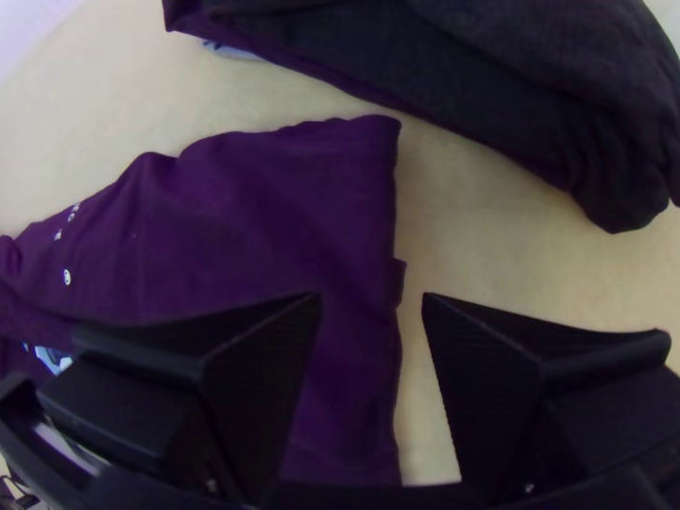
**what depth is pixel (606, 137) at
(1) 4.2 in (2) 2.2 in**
1

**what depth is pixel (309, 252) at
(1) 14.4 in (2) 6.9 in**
2

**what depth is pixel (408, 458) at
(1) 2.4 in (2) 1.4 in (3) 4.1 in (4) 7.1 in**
4

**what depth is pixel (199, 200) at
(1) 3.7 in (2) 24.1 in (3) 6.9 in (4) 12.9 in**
3

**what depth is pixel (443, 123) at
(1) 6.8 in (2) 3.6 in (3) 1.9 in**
1

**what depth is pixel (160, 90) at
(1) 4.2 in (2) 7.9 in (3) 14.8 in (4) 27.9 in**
2

